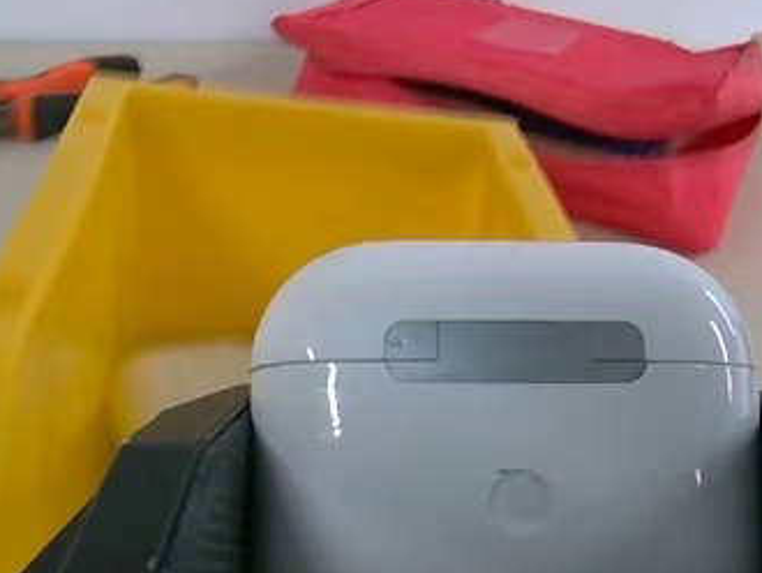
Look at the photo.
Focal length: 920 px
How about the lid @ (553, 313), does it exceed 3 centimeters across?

No.

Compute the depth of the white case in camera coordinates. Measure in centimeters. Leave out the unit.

8.6

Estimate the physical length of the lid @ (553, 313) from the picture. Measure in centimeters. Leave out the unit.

4.5

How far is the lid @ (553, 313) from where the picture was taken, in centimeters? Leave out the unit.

8.6

